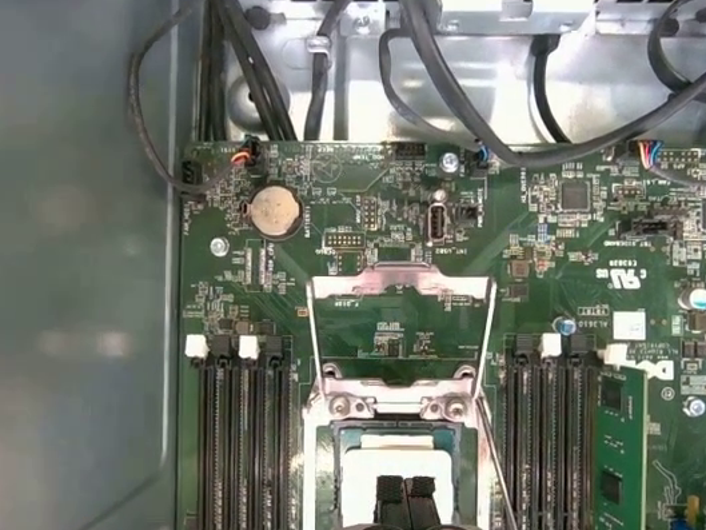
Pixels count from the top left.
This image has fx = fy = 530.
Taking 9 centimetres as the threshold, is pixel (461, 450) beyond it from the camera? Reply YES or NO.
YES
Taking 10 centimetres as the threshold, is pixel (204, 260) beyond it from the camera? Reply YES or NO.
YES
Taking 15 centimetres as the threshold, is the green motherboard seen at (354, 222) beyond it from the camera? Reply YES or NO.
YES
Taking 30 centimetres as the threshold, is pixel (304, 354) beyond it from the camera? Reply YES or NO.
NO
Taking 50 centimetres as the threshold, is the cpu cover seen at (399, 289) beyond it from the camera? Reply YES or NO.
NO
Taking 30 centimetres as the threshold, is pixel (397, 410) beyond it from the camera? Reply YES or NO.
NO
